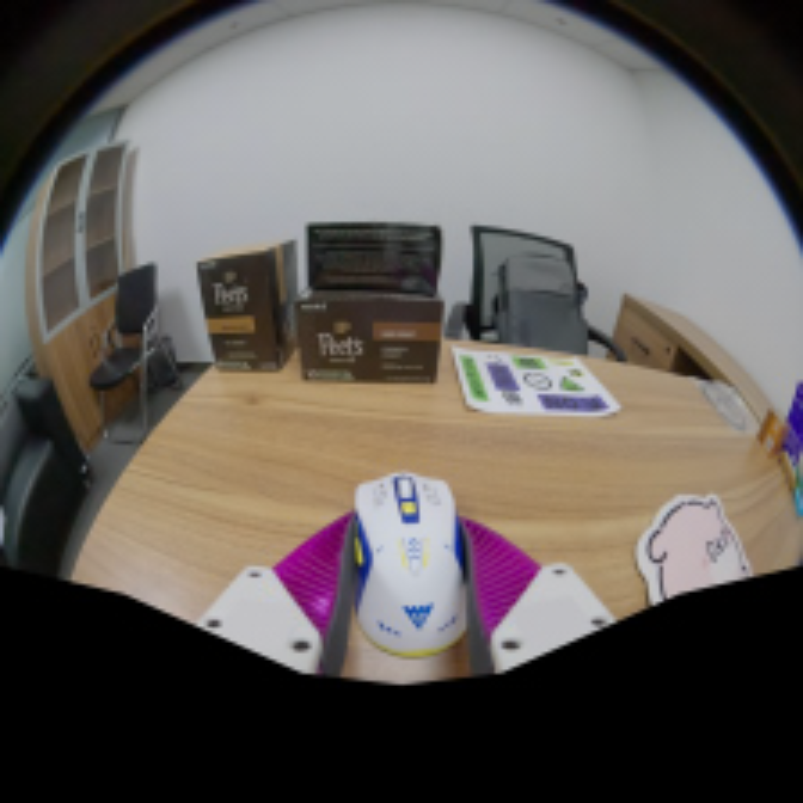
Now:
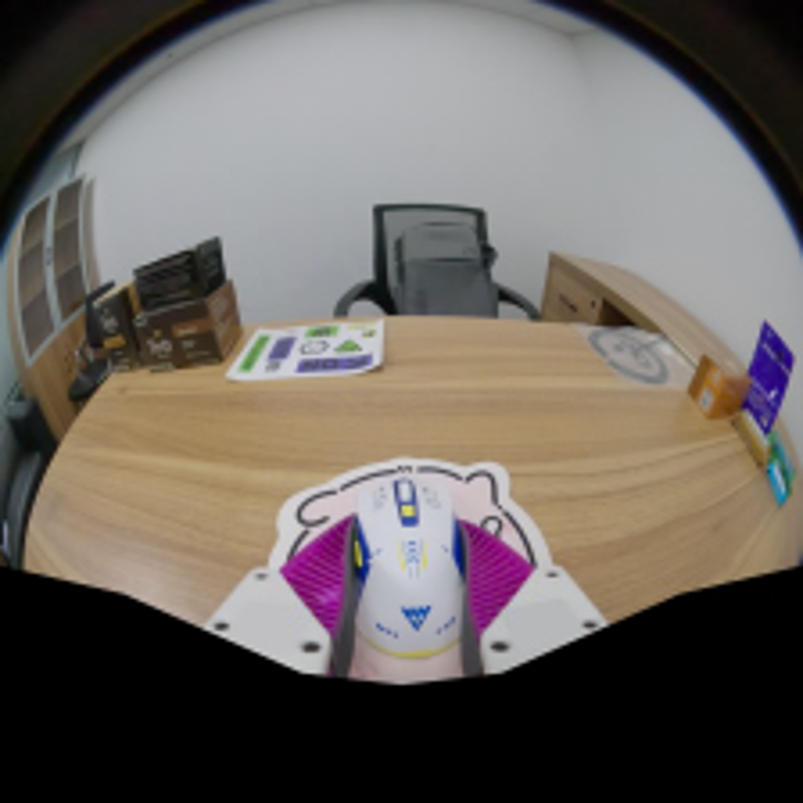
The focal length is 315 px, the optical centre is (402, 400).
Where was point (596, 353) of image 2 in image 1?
[708, 404]
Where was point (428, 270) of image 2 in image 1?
[530, 301]
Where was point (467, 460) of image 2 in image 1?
[699, 492]
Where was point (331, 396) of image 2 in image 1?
[596, 437]
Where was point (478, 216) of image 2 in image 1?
[568, 253]
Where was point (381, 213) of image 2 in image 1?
[478, 235]
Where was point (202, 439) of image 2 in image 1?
[489, 489]
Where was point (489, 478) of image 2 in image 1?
[713, 503]
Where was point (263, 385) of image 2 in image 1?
[517, 420]
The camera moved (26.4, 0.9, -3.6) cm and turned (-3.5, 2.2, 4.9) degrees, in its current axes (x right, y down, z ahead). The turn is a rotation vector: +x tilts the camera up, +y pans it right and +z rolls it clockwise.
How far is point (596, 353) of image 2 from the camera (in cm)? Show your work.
In image 1: (708, 404)
Lens distortion: too large to triangulate
Depth ≈ 40.2 cm
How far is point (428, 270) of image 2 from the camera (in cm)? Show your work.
In image 1: (530, 301)
Lens distortion: too large to triangulate
Depth ≈ 95.0 cm
